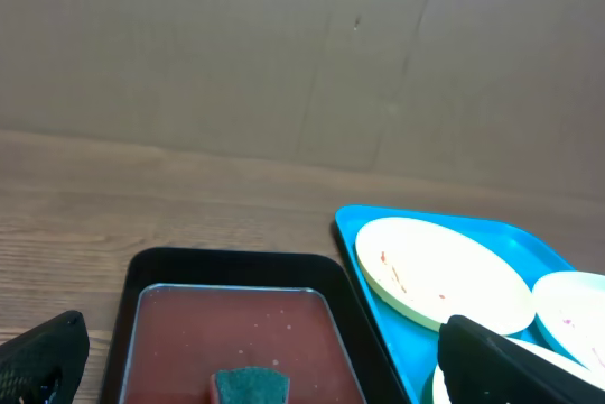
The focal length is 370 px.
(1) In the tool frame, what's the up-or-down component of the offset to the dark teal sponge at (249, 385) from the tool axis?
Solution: 13.3 cm down
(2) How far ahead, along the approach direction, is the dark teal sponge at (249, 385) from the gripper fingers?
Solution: 8.5 cm
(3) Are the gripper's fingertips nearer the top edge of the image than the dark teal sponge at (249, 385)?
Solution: yes
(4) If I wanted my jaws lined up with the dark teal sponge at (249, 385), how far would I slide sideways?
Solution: 1.0 cm left
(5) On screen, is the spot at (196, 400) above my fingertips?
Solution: no
